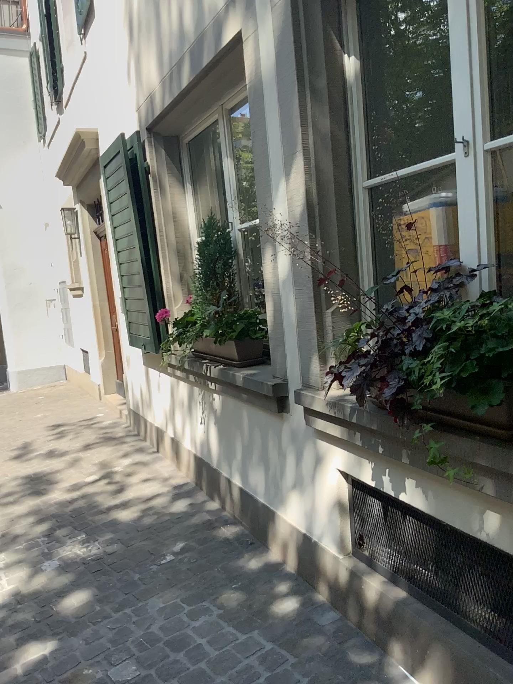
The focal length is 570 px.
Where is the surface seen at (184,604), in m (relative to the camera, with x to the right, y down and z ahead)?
(-0.32, 1.14, 2.46)

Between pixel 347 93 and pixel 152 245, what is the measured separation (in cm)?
220

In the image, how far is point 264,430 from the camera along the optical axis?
2771 mm

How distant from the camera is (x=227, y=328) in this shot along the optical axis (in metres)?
3.05

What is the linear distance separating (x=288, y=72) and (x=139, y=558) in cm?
236

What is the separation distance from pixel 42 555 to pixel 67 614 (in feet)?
2.23

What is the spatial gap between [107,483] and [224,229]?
1998 mm

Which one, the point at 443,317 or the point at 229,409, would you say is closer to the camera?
the point at 443,317

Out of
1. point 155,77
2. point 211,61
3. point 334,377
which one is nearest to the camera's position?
point 334,377

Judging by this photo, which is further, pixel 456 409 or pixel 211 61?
pixel 211 61

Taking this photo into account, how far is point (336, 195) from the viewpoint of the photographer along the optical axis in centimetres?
214

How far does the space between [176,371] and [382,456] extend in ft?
6.69

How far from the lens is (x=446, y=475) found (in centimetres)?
162

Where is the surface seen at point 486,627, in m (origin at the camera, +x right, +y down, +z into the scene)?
(0.67, 0.84, 1.67)

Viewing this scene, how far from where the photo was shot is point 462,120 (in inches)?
64.9

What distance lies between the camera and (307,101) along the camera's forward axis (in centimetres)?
210

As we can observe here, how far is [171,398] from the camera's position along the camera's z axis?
4.16 m

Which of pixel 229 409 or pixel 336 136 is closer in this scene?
pixel 336 136

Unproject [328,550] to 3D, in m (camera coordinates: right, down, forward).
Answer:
(0.29, 0.85, 2.31)

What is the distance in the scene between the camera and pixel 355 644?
207cm

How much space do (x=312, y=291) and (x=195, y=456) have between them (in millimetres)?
1943

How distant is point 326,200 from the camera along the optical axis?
2.15 meters

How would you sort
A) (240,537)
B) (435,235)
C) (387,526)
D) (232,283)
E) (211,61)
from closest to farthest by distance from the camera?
(387,526) < (435,235) < (211,61) < (240,537) < (232,283)
